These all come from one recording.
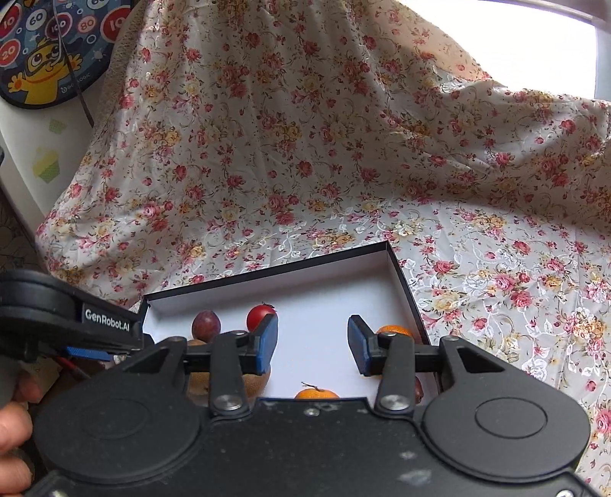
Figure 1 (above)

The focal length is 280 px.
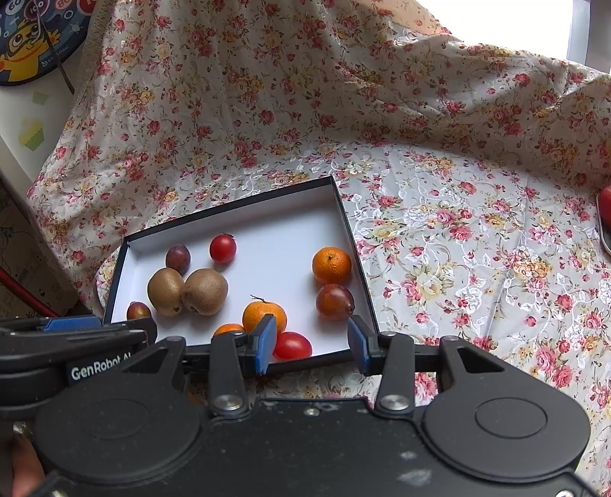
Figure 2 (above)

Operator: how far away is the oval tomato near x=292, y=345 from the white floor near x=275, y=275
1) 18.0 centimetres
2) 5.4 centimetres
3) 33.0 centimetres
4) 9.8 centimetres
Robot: 4
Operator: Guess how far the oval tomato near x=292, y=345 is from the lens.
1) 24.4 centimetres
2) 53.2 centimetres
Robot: 1
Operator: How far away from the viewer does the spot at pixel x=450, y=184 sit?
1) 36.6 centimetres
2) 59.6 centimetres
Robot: 1
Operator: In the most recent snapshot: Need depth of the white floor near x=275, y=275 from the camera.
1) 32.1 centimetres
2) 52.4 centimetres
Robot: 1
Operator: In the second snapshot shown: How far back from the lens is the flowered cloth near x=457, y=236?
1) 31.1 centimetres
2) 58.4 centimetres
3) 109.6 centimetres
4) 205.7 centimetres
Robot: 1
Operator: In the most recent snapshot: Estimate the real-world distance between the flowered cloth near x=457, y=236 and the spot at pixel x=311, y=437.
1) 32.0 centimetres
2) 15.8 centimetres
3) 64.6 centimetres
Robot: 1
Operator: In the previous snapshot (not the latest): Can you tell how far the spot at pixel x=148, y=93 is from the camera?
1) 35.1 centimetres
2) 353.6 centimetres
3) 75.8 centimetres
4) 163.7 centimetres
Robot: 1
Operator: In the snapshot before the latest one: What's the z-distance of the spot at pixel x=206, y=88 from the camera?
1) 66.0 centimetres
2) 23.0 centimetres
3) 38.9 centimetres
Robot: 3
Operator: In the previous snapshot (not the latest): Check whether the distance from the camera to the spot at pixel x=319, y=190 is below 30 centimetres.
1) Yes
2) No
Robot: 2
